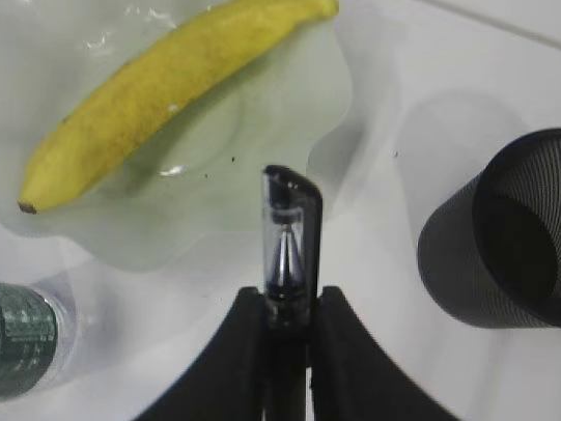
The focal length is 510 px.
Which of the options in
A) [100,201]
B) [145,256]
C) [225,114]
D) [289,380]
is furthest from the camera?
[225,114]

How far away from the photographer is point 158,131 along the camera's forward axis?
1.074 feet

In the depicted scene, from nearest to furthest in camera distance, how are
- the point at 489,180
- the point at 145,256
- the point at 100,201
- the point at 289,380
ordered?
the point at 289,380
the point at 489,180
the point at 145,256
the point at 100,201

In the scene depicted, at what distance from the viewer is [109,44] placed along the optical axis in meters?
0.34

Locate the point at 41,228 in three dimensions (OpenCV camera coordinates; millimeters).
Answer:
(-122, 9, 266)

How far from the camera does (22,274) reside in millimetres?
317

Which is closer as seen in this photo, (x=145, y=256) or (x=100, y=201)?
(x=145, y=256)

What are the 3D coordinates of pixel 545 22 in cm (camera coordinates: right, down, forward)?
(17.8, -12.7, 33.8)

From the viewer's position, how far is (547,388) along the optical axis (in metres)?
0.29

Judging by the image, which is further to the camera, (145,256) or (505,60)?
(505,60)

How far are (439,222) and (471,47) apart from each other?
141mm

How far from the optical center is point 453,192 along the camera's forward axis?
31.5 cm

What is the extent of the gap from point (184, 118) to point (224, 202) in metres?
0.07

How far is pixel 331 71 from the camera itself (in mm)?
286

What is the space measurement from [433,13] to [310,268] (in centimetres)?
28.9

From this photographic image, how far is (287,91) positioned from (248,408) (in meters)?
0.27

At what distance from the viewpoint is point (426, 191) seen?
1.036 feet

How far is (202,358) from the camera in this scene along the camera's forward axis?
3.43 inches

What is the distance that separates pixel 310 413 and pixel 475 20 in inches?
10.77

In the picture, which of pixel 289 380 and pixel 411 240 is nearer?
pixel 289 380

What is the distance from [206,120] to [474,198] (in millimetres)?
184

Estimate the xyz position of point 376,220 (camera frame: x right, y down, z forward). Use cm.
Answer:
(5.9, 0.6, 31.3)

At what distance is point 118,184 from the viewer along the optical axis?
32.0cm
